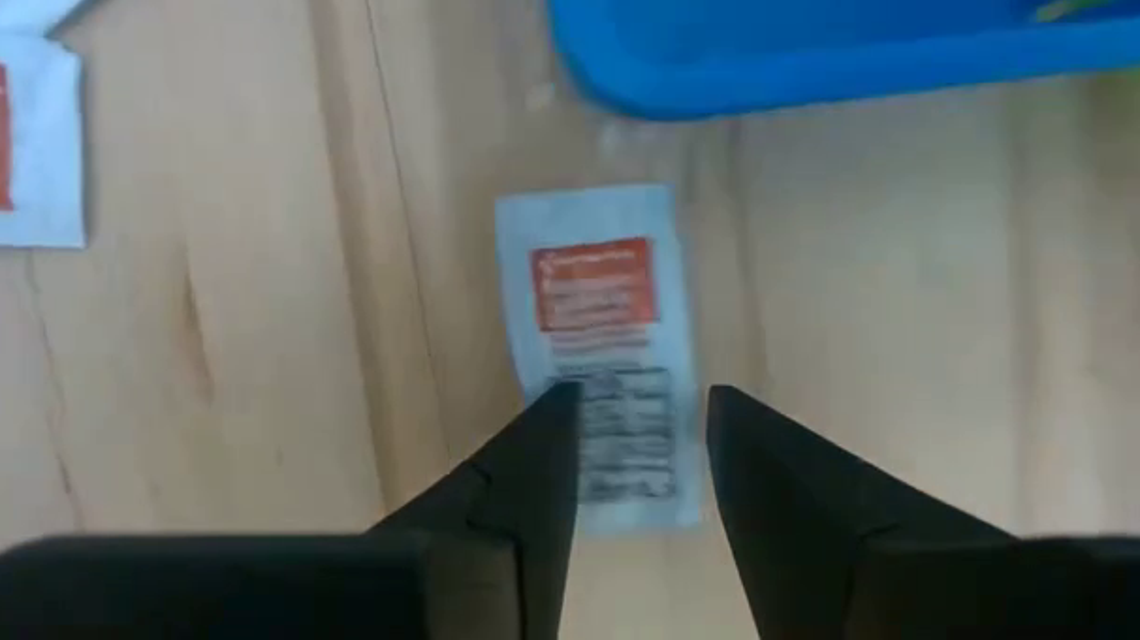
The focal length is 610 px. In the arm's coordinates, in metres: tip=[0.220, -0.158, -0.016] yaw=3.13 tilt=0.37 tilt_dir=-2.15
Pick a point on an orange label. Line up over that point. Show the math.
Orange label: at (595, 292)
Spot straight below the gripper: (639, 405)
Gap right in the picture ≈ -0.008 m
Gap up in the picture ≈ 0.020 m
Picture right, in the arm's axes = (cos(yaw), sin(yaw)) = (cos(3.13), sin(3.13)) = (-1.000, 0.012)
Picture up, in the arm's axes = (-sin(yaw), cos(yaw)) = (-0.012, -1.000)
Move = gap right × picture right + gap up × picture up = -0.008 × (-1.000, 0.012) + 0.020 × (-0.012, -1.000) = (0.008, -0.020) m
New position = tip + move = (0.220, -0.158) + (0.008, -0.020) = (0.228, -0.178) m
Distance to move = √(0.008² + (-0.020)²) = 0.022 m
Already lined up (within 0.02 m)? 0.022 ≥ 0.02, so no
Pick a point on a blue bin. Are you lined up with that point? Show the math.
Blue bin: at (691, 38)
Spot straight below the gripper: (639, 405)
Gap right in the picture ≈ 0.008 m
Gap up in the picture ≈ 0.064 m
Picture right, in the arm's axes = (cos(yaw), sin(yaw)) = (cos(3.13), sin(3.13)) = (-1.000, 0.012)
Picture up, in the arm's axes = (-sin(yaw), cos(yaw)) = (-0.012, -1.000)
Move = gap right × picture right + gap up × picture up = 0.008 × (-1.000, 0.012) + 0.064 × (-0.012, -1.000) = (-0.009, -0.064) m
New position = tip + move = (0.220, -0.158) + (-0.009, -0.064) = (0.211, -0.222) m
Distance to move = √((-0.009)² + (-0.064)²) = 0.065 m
Lined up (within 0.02 m)? 0.065 ≥ 0.02, so no
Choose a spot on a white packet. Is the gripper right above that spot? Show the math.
White packet: at (587, 241)
Spot straight below the gripper: (639, 405)
Gap right in the picture ≈ -0.009 m
Gap up in the picture ≈ 0.029 m
Picture right, in the arm's axes = (cos(yaw), sin(yaw)) = (cos(3.13), sin(3.13)) = (-1.000, 0.012)
Picture up, in the arm's axes = (-sin(yaw), cos(yaw)) = (-0.012, -1.000)
Move = gap right × picture right + gap up × picture up = -0.009 × (-1.000, 0.012) + 0.029 × (-0.012, -1.000) = (0.009, -0.029) m
New position = tip + move = (0.220, -0.158) + (0.009, -0.029) = (0.229, -0.187) m
Distance to move = √(0.009² + (-0.029)²) = 0.030 m
Lined up (within 0.02 m)? 0.030 ≥ 0.02, so no
